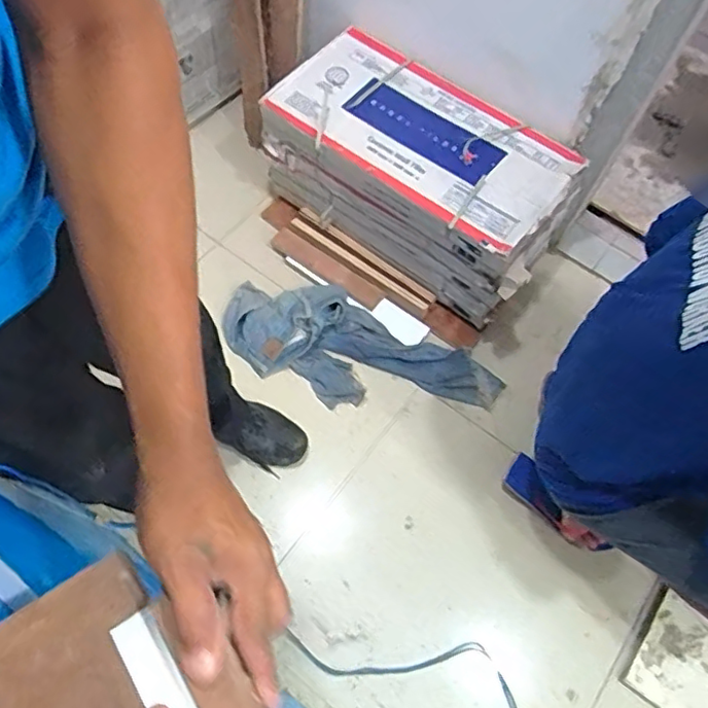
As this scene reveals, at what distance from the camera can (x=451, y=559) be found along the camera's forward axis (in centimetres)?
118.3

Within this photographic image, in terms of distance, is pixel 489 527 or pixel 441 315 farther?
pixel 441 315

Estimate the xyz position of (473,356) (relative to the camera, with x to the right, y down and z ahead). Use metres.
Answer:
(0.264, 0.006, 1.342)

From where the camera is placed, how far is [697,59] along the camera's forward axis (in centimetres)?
164.4

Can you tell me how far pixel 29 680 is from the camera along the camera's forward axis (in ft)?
1.201

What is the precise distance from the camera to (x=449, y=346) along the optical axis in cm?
135.4

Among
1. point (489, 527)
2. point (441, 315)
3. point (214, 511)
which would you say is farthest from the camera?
point (441, 315)

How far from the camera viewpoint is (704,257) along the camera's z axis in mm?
721

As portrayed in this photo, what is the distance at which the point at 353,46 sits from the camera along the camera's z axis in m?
1.339

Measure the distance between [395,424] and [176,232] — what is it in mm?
997

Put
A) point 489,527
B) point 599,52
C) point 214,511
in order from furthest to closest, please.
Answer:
point 489,527
point 599,52
point 214,511

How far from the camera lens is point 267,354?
1331mm

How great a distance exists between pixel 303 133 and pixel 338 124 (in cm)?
7.3

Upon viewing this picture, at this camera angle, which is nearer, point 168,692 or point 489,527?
point 168,692

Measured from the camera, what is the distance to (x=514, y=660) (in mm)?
1112

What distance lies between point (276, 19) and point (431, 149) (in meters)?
0.459

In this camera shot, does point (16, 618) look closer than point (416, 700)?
Yes

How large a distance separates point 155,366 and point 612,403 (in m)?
0.664

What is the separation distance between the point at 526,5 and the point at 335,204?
53.1 centimetres

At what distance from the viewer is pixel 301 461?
1258 millimetres

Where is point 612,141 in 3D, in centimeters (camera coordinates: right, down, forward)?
(48.4, -39.8, 114.1)

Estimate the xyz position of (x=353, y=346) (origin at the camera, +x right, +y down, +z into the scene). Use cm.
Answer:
(-0.1, -1.7, 134.7)

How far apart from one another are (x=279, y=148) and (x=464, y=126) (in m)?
0.401
